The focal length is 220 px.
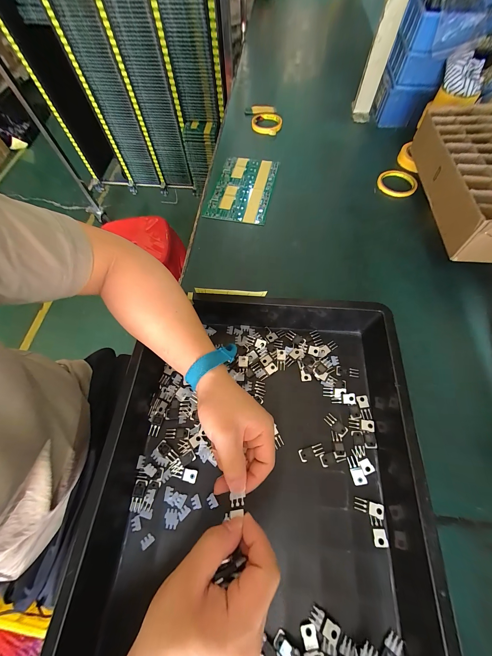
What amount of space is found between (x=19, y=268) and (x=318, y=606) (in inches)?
18.76

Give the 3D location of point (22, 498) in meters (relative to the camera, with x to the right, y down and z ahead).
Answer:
(-0.279, 0.215, 0.275)

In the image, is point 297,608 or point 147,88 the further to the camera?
point 147,88

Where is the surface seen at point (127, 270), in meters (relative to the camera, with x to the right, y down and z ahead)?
(-0.150, -0.071, 0.293)

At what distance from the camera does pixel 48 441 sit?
283 mm

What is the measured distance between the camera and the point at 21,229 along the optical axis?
21.8 centimetres

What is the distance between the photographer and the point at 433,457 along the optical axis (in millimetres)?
311

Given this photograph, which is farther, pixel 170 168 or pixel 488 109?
pixel 170 168

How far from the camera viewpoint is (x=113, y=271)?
0.951 ft

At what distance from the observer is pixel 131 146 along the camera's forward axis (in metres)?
1.224

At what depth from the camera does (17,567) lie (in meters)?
0.332

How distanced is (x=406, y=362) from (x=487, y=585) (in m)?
0.271

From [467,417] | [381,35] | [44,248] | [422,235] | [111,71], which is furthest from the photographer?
[111,71]

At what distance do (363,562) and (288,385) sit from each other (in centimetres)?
22.7

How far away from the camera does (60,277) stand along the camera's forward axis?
248mm

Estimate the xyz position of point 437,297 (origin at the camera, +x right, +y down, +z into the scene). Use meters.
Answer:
(0.367, -0.056, 0.426)

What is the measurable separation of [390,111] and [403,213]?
416mm

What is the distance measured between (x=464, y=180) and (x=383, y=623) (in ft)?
2.082

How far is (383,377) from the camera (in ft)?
1.129

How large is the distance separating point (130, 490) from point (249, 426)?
0.683ft

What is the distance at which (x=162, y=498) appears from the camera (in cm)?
29.1

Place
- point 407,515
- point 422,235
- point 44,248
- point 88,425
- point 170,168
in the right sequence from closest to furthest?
point 44,248, point 407,515, point 88,425, point 422,235, point 170,168
